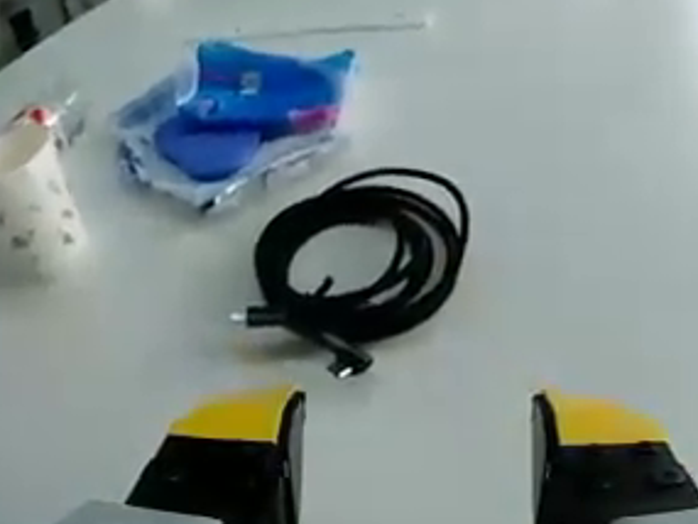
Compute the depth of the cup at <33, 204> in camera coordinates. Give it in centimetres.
26.1
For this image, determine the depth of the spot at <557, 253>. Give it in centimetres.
24.8
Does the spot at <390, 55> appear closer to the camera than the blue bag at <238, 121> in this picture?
no
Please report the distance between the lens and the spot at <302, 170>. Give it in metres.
0.336
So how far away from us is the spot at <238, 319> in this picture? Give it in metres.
0.253
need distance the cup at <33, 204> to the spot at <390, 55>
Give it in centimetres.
34.1
